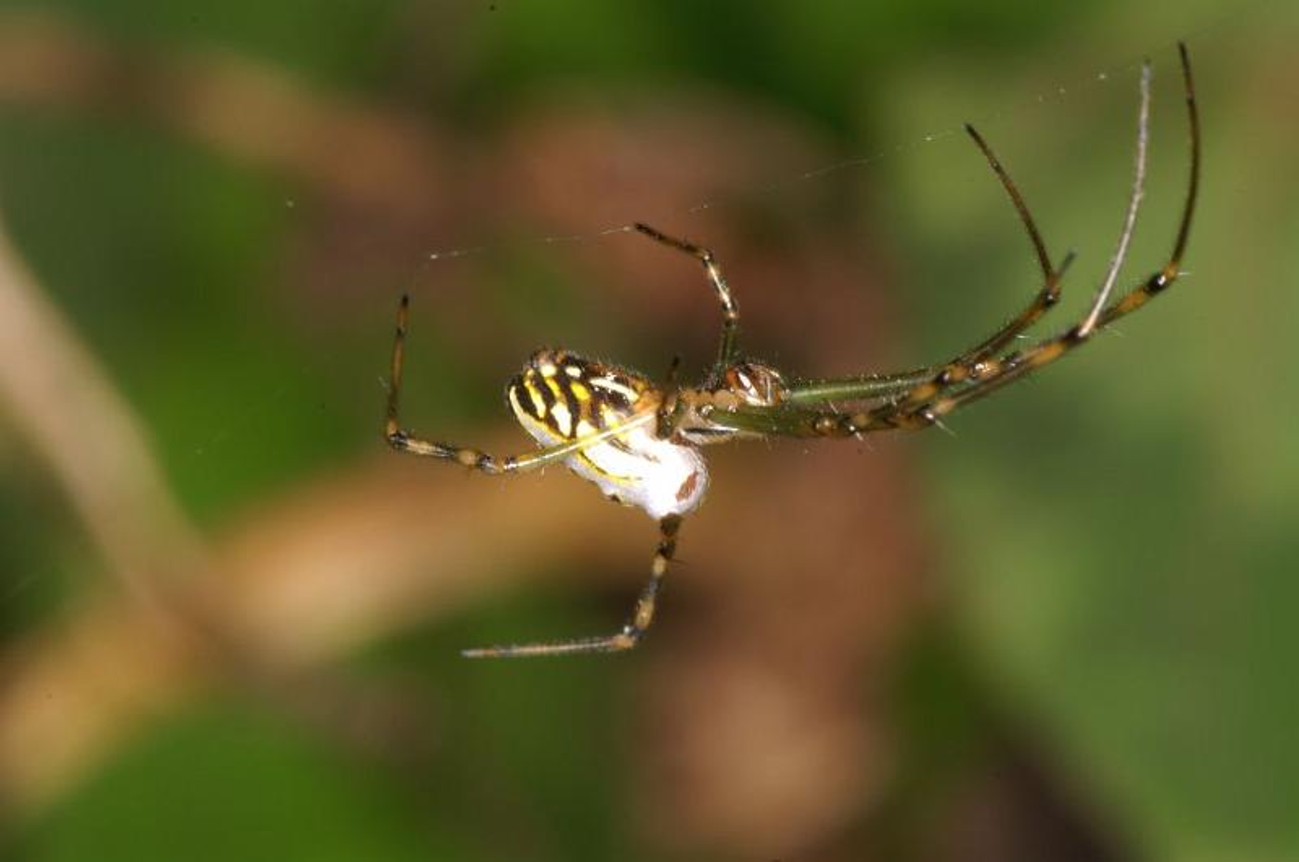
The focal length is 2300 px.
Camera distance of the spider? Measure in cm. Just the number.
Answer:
7.2
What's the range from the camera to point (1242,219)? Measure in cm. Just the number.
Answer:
7.7
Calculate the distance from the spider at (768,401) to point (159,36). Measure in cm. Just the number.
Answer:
3.8
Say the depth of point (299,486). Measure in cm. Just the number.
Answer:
9.5
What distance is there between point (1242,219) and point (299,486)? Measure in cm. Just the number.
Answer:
4.0
